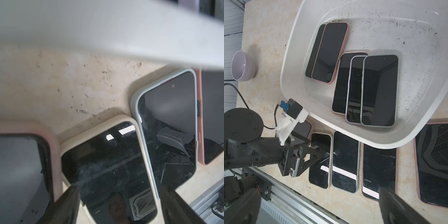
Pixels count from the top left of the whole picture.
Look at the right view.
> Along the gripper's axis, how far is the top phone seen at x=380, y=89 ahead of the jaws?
approximately 8.7 inches
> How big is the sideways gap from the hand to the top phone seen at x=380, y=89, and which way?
5.3 inches to the right
